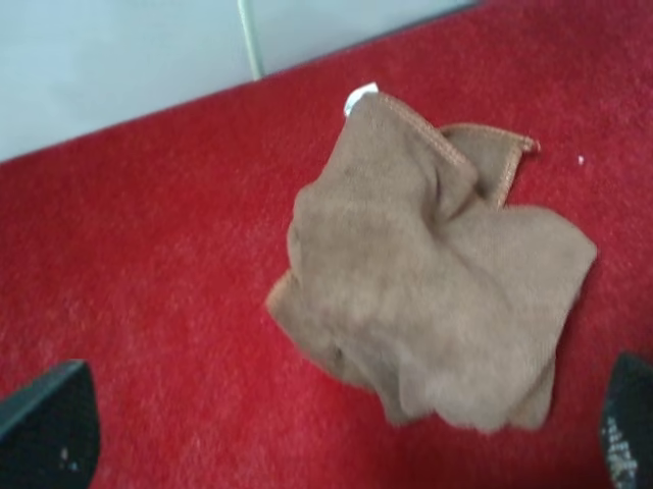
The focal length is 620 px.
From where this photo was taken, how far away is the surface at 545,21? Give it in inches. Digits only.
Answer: 14.4
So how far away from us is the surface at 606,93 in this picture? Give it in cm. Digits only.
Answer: 33.4
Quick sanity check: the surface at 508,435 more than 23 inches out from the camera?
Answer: No
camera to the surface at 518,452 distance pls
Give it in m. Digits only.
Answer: 0.248
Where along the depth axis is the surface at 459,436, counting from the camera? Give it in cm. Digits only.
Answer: 25.1
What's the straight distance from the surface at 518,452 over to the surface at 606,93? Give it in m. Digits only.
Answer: 0.199
